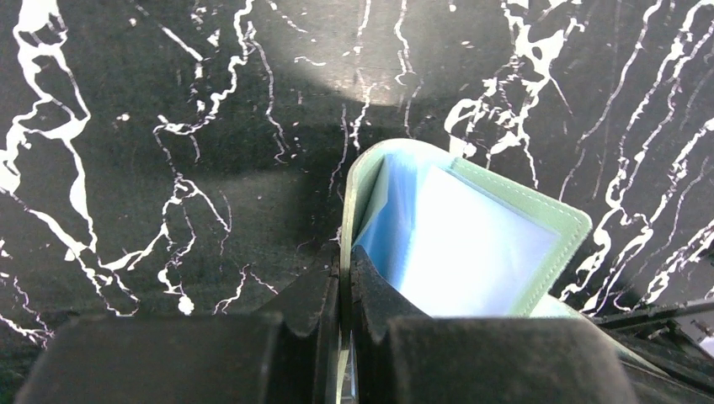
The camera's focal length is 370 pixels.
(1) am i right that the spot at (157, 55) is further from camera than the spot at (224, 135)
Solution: no
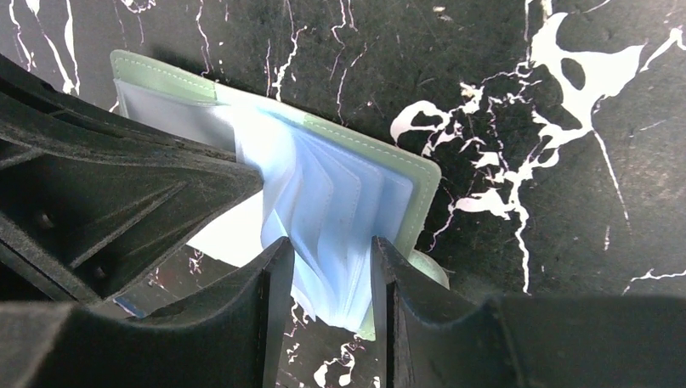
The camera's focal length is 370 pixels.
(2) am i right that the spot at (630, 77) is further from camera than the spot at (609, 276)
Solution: no
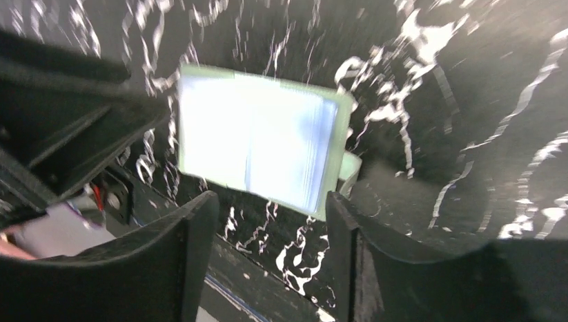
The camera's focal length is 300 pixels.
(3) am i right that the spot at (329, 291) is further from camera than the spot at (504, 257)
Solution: yes
